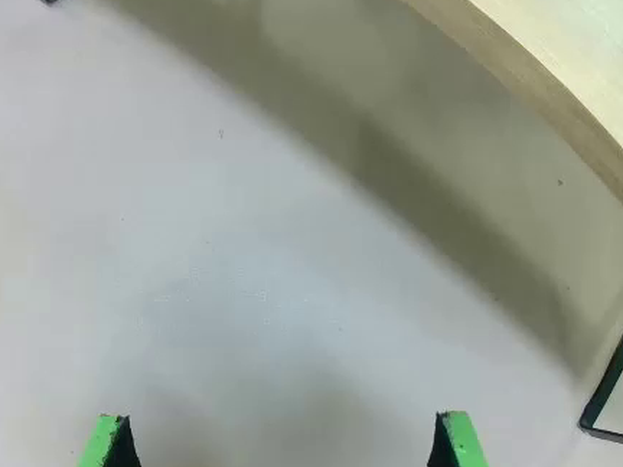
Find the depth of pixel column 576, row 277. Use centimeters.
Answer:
~27.9 cm
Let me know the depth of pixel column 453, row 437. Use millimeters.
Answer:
~115 mm
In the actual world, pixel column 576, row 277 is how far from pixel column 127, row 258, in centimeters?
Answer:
~24.6 cm
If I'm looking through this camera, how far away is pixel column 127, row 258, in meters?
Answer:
~0.234 m
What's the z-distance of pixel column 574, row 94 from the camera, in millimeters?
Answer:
~104 mm
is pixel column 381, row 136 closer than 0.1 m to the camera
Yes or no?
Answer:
no
